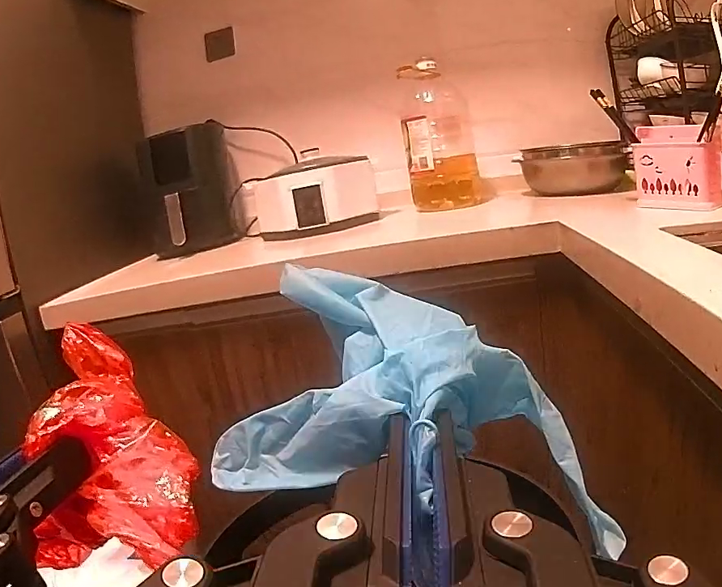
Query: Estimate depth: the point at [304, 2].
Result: 1193 millimetres.
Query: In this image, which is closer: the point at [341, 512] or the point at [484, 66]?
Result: The point at [341, 512].
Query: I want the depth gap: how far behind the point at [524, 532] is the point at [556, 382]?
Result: 714 millimetres.
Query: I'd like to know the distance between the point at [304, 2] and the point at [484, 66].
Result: 519 millimetres.
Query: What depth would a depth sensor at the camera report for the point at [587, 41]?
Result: 1121 millimetres.
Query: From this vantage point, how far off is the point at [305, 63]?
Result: 1238 millimetres.
